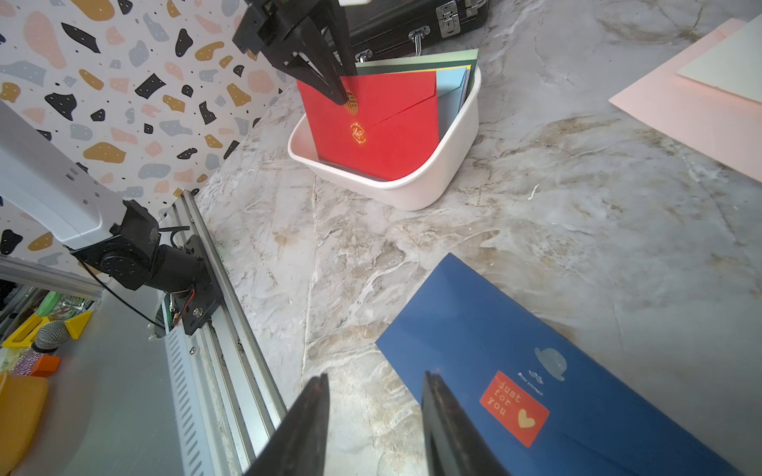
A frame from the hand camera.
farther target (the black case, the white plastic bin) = black case
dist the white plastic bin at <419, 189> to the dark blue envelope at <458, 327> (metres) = 0.12
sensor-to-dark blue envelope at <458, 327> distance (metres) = 0.23
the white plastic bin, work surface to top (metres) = 0.06
